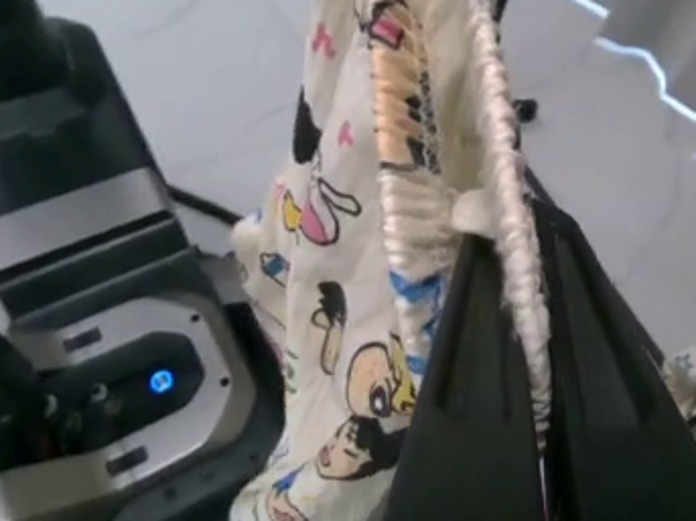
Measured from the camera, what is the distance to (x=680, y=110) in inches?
57.70

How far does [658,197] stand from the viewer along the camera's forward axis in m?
1.33

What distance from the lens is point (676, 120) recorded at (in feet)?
4.77

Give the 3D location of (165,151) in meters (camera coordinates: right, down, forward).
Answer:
(-0.318, -0.198, 1.231)

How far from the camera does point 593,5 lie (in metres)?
1.62

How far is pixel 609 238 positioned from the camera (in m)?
1.26

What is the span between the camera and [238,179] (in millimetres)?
1213

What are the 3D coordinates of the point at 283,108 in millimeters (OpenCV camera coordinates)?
(-123, -304, 1327)

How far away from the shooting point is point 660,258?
124.0 centimetres

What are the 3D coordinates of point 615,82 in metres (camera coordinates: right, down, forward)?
(0.653, -0.439, 1.501)

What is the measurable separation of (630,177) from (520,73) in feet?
1.18

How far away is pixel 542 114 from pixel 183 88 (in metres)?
0.76

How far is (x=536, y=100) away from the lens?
144.4cm

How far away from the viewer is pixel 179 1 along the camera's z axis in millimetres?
1437

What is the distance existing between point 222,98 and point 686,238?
98.6cm
